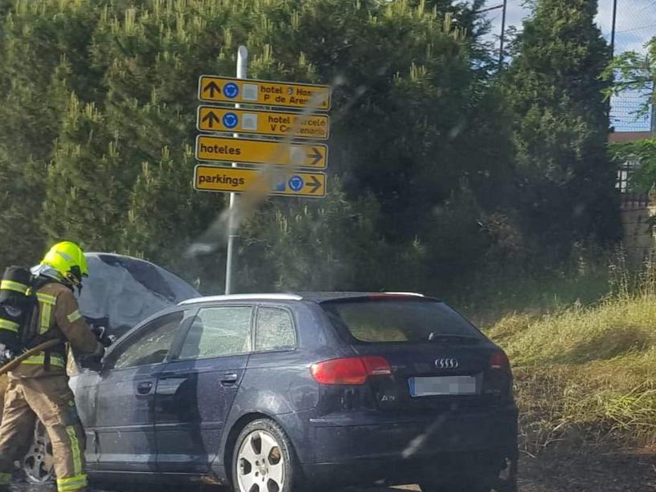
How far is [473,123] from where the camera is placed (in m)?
16.2

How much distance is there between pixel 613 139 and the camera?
39.4 m

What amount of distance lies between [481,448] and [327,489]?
965mm

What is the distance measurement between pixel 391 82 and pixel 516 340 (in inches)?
155

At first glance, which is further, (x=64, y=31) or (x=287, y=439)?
(x=64, y=31)

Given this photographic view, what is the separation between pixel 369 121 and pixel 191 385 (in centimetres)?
818

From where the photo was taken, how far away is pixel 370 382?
708 centimetres

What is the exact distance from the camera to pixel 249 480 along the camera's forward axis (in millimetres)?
7476

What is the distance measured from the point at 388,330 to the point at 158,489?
8.36 feet

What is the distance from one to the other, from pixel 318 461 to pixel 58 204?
9.37 metres

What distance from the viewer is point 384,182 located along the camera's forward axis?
52.6 feet

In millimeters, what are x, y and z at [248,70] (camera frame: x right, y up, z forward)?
(-947, 2089, 14627)

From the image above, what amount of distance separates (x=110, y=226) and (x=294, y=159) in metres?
4.14

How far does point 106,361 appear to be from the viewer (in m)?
8.64

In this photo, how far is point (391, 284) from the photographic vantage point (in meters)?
15.2

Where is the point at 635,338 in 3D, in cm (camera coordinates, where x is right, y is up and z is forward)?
(309, -93, 1248)

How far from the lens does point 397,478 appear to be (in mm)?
7194

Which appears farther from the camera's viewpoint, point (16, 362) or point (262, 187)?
point (262, 187)

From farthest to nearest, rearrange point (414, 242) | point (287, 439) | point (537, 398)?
point (414, 242)
point (537, 398)
point (287, 439)

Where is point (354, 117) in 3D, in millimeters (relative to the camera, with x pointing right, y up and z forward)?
(333, 1627, 15568)

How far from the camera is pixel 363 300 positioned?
304 inches

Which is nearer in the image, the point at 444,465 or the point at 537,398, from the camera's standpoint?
the point at 444,465

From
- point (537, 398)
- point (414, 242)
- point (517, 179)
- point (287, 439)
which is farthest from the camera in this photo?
point (517, 179)
